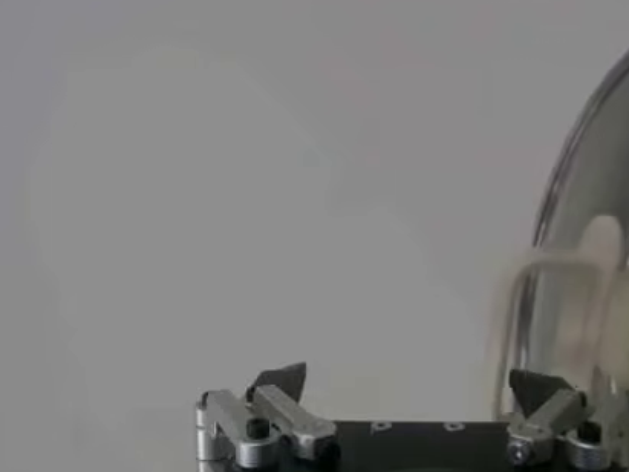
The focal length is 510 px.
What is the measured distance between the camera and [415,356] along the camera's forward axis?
1.707ft

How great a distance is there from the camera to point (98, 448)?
57.1 centimetres

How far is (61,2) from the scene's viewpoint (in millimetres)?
515

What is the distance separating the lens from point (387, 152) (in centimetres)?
49.3

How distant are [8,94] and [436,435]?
54.2 cm

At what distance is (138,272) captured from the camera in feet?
1.77

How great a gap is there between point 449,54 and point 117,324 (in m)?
0.43

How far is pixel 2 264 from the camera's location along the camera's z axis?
0.56 metres

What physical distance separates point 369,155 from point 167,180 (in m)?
0.20

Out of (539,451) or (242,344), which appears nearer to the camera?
(539,451)

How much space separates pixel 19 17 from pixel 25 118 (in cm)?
9.3

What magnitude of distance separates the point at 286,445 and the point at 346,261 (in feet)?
1.18

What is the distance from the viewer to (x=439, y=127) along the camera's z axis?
48.6 cm

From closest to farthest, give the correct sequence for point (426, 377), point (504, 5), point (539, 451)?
point (539, 451) → point (504, 5) → point (426, 377)

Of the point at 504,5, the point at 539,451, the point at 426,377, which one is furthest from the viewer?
the point at 426,377

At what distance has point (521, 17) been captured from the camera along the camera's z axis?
46.5cm

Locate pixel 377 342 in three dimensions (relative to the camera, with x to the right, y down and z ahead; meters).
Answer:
(0.067, 0.112, 0.523)

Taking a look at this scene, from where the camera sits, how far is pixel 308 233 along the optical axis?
20.17 inches

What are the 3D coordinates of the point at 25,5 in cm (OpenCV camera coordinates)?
(-26.9, -21.6, 51.9)

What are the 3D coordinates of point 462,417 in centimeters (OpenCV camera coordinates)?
(16.1, 19.7, 52.3)

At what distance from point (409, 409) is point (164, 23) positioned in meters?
0.46

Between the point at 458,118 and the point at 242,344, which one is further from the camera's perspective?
the point at 242,344

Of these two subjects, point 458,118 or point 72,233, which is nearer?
point 458,118
